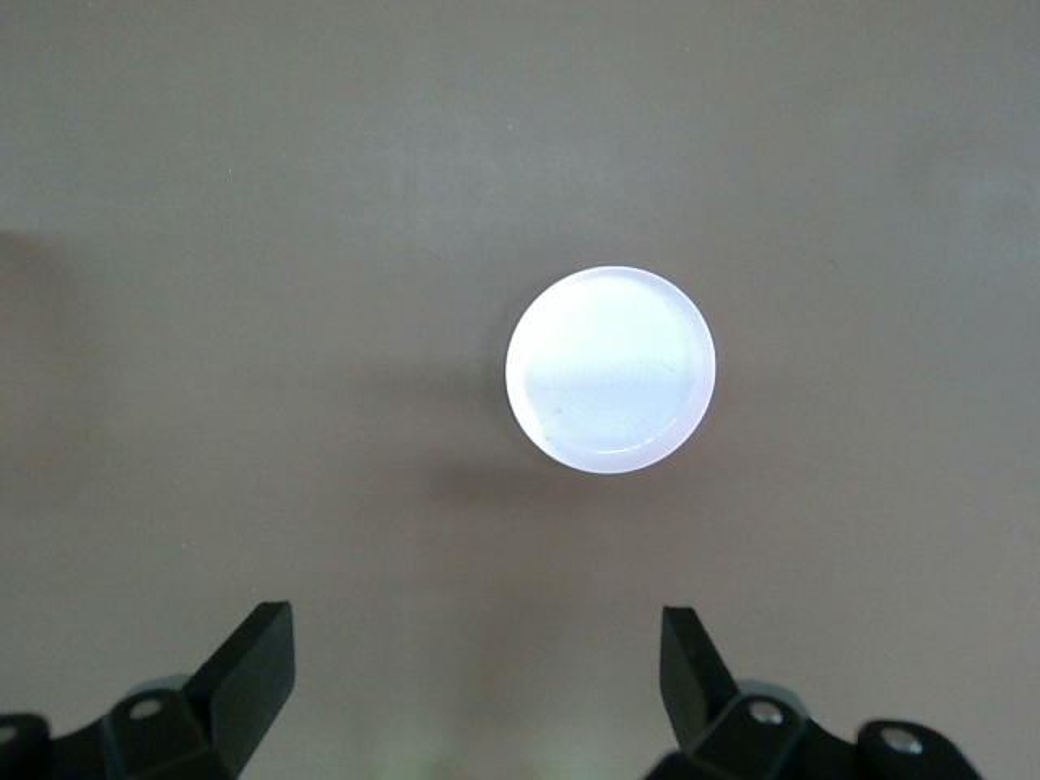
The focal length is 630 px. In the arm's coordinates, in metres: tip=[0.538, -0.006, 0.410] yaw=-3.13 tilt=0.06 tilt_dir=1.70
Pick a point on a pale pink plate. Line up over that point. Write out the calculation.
Pale pink plate: at (610, 371)
Spot straight below the gripper: (504, 380)
Error right in the image ≈ 0.095 m
Error up in the image ≈ 0.008 m
Image right, in the arm's axes = (cos(yaw), sin(yaw)) = (cos(-3.13), sin(-3.13)) = (-1.000, -0.012)
Image up, in the arm's axes = (-sin(yaw), cos(yaw)) = (0.012, -1.000)
Move = error right × image right + error up × image up = 0.095 × (-1.000, -0.012) + 0.008 × (0.012, -1.000) = (-0.095, -0.009) m
Target = tip + move = (0.538, -0.006) + (-0.095, -0.009) = (0.443, -0.015) m
Distance to move = √((-0.095)² + (-0.009)²) = 0.095 m
Lined up before the move (within 0.02 m)? 0.095 ≥ 0.02, so no
